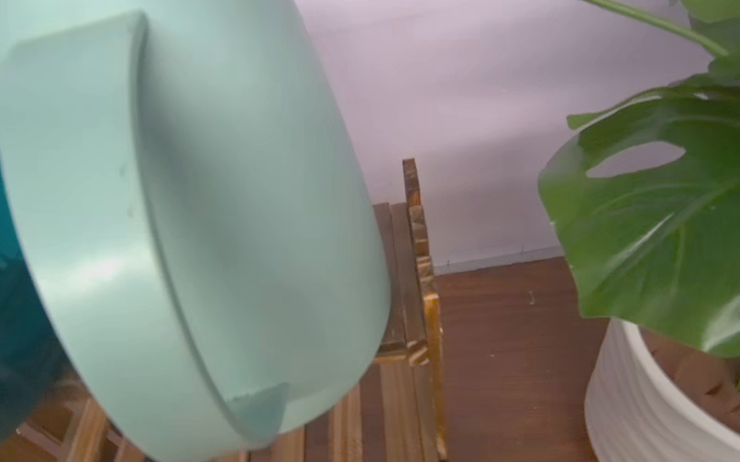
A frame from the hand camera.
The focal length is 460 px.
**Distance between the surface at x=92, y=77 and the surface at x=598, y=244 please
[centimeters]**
~18.6 cm

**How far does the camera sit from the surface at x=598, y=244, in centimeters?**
~20.0 cm

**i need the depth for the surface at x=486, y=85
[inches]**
~18.6 in

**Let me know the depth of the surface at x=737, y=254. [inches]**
~6.7 in

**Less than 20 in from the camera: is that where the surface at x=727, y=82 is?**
yes

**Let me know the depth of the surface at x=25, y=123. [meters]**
~0.095 m

